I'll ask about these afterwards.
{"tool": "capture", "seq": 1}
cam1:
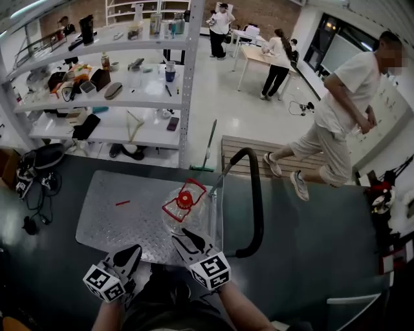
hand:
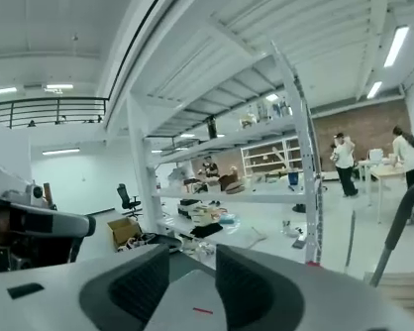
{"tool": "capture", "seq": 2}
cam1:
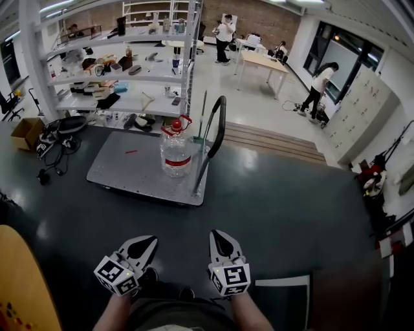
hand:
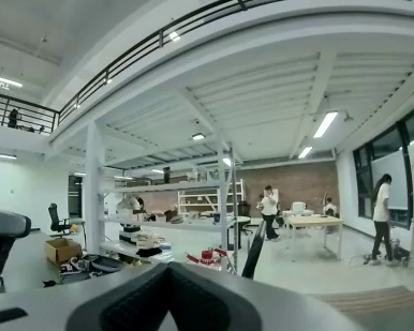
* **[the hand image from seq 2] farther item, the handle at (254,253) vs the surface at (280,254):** The surface at (280,254).
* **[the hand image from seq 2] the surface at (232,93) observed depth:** 8.5 feet.
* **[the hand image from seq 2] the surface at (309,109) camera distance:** 9.4 feet.
